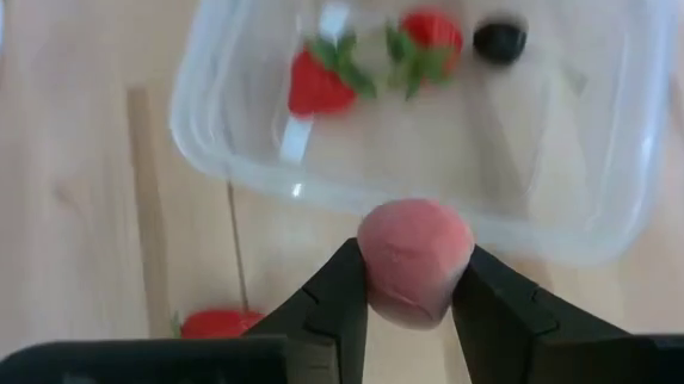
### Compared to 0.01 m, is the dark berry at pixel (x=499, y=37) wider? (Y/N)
Y.

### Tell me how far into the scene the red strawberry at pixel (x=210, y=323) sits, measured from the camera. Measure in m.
I'd estimate 0.156 m.

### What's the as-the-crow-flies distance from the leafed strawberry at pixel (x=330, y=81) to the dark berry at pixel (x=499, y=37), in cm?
approx 8.1 cm

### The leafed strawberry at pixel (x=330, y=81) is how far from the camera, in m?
0.165 m.

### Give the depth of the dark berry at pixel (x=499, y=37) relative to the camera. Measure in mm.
I'd estimate 178 mm.

